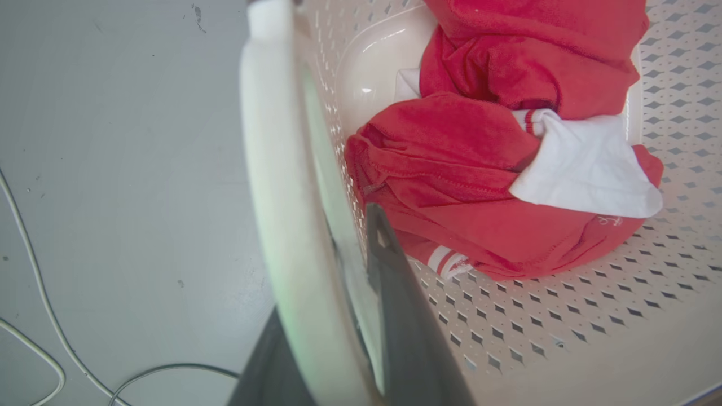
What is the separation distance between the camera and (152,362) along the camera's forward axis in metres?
0.407

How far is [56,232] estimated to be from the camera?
433 millimetres

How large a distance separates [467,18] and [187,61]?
0.399 meters

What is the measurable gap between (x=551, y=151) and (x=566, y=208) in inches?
1.89

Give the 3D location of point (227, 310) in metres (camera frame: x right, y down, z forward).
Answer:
(-0.226, 0.200, 0.470)

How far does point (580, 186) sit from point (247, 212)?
42.2cm

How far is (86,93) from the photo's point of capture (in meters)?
0.403

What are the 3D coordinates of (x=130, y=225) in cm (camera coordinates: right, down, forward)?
(-37.1, 5.0, 43.8)

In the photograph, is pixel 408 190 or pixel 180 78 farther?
pixel 180 78

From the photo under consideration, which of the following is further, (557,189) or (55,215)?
(55,215)

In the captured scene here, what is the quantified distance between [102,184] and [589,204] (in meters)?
0.621

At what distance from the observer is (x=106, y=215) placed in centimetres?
43.4

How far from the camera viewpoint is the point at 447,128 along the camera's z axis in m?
0.203

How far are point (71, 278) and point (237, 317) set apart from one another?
28.6cm

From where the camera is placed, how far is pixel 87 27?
0.387 m

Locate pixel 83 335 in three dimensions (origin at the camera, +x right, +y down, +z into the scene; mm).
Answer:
(-454, 233, 429)

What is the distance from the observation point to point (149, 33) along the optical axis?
1.294 ft

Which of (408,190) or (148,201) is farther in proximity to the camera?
(148,201)

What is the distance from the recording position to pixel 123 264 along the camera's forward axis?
44.7cm

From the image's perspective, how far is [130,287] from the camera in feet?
1.489

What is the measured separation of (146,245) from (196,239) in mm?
85
